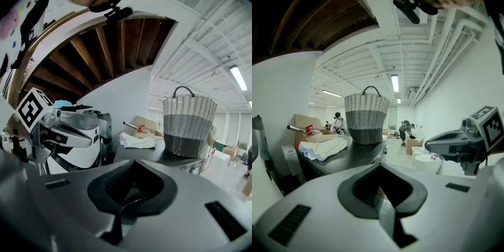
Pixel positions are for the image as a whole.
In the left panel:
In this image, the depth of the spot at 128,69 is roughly 1.52 m.
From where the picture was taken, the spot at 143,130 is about 1.19 m away.
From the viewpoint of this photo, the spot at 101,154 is 1.14 m away.
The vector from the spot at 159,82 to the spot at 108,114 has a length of 2.38 m.
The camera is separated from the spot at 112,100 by 1.69 m.
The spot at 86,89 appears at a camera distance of 1.56 m.
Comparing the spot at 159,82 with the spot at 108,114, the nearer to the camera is the spot at 108,114.
